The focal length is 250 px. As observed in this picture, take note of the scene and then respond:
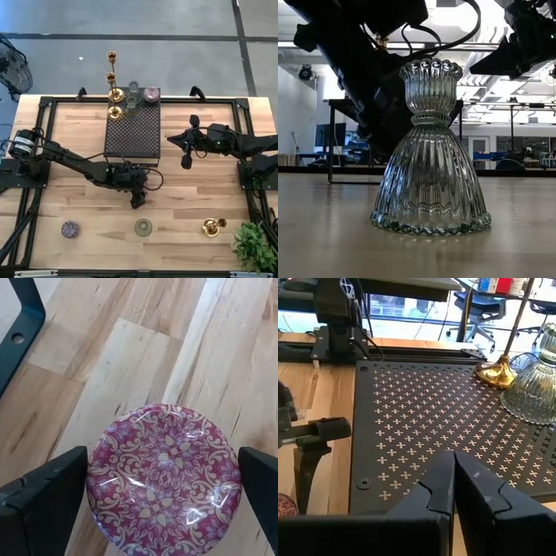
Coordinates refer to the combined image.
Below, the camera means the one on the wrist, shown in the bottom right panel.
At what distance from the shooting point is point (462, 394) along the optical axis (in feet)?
0.938

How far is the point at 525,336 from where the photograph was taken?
3.425 m

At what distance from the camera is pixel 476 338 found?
11.228ft

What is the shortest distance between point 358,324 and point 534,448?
0.509 metres

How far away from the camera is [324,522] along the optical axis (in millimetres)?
35

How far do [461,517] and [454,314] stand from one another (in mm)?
3555

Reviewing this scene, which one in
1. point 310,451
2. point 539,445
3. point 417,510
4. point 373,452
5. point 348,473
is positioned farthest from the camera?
point 348,473

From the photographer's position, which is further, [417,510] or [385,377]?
[385,377]

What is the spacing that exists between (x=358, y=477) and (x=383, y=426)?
5.9cm

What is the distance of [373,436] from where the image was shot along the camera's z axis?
0.209m

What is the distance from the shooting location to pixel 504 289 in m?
2.073

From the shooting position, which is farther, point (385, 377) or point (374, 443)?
point (385, 377)

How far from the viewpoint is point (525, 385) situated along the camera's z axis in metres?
0.261

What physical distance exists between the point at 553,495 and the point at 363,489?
14.0 cm

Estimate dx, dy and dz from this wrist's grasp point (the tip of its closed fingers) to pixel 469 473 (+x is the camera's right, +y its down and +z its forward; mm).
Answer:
(-1, -1, -28)

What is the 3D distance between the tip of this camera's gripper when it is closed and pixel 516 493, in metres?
0.044

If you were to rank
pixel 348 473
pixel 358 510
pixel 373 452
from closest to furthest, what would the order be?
pixel 358 510
pixel 373 452
pixel 348 473

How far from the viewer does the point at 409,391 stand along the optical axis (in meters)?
0.274

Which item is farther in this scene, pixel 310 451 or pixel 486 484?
pixel 310 451

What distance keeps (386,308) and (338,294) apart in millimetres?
3225

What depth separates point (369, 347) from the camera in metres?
0.641

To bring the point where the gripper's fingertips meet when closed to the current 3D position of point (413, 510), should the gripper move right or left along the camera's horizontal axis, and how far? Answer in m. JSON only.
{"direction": "left", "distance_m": 0.018}

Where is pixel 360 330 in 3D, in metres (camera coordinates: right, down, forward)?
(-0.133, -0.208, 0.607)

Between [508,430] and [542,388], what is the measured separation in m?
0.061

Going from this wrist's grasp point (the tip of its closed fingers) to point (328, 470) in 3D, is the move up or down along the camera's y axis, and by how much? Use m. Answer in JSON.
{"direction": "down", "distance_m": 0.054}

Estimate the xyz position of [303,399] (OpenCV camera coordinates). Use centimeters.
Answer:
(-20.7, -3.2, 47.1)

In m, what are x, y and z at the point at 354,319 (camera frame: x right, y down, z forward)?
(-0.138, -0.216, 0.566)
